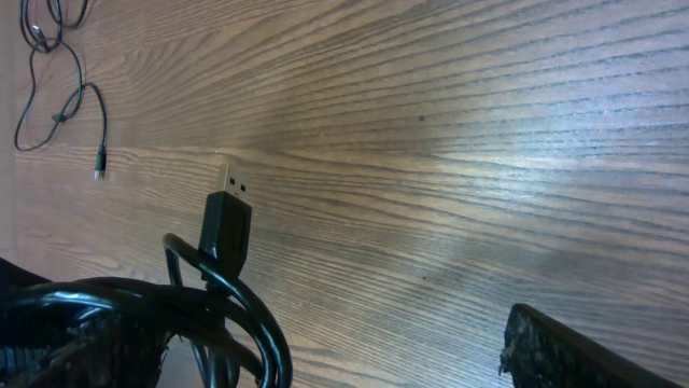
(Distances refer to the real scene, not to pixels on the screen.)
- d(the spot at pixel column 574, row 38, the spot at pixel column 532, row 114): 4.4 cm
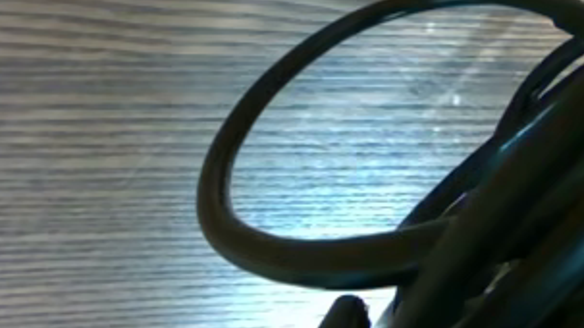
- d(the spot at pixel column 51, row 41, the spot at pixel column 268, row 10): 5.2 cm
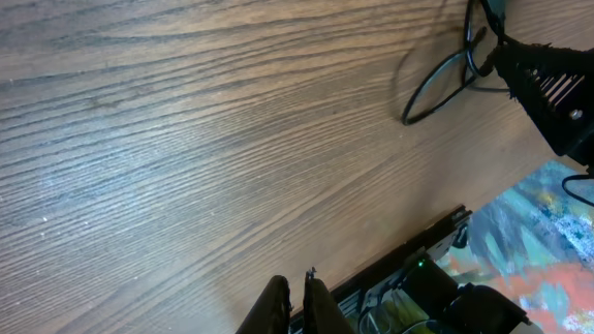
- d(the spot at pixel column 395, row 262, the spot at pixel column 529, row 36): 32.4 cm
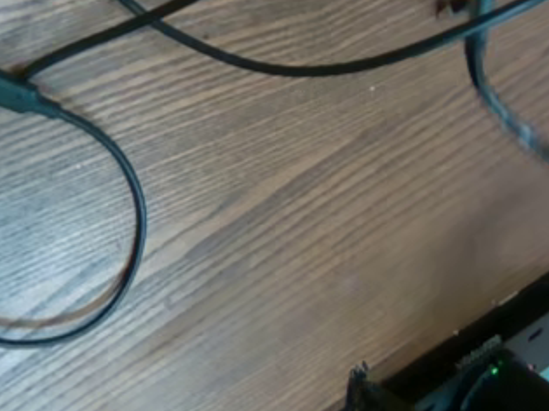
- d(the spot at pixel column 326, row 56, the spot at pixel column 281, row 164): 5.5 cm
